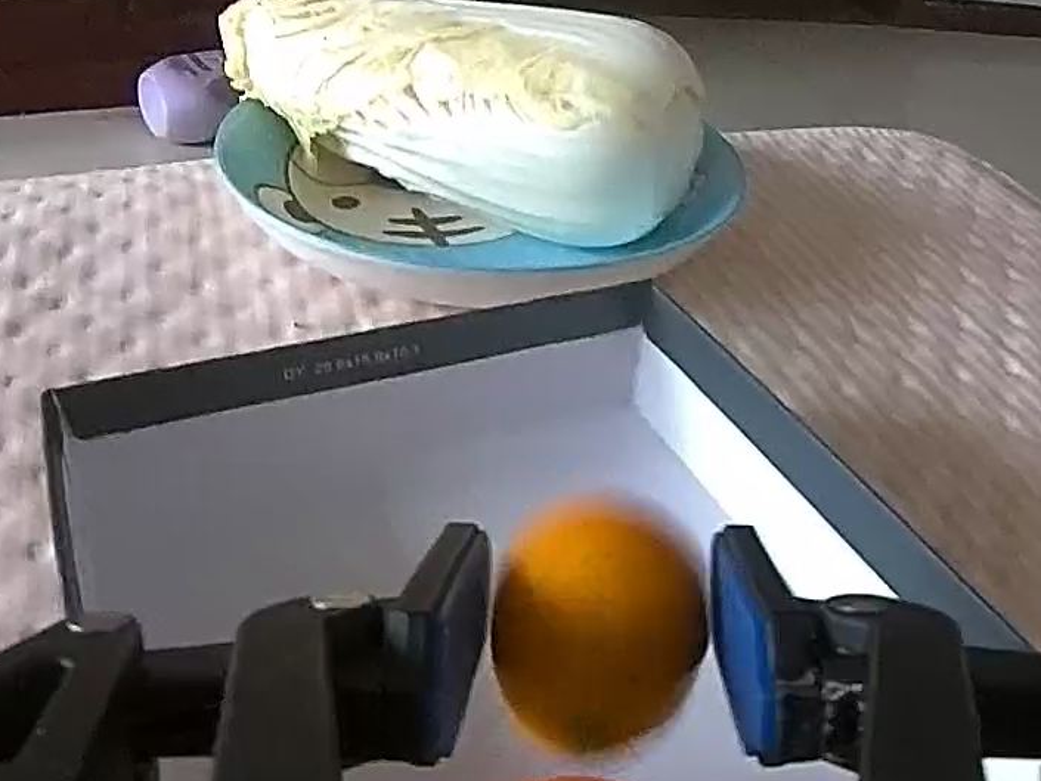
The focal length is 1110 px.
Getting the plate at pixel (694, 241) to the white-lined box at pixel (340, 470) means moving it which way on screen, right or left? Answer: left
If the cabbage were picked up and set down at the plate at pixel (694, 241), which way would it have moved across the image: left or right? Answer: right
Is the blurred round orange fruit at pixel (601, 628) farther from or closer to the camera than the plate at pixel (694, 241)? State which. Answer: closer
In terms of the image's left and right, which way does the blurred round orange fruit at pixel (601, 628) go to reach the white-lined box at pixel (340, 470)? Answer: left
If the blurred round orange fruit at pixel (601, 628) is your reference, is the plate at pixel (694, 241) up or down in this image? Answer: up
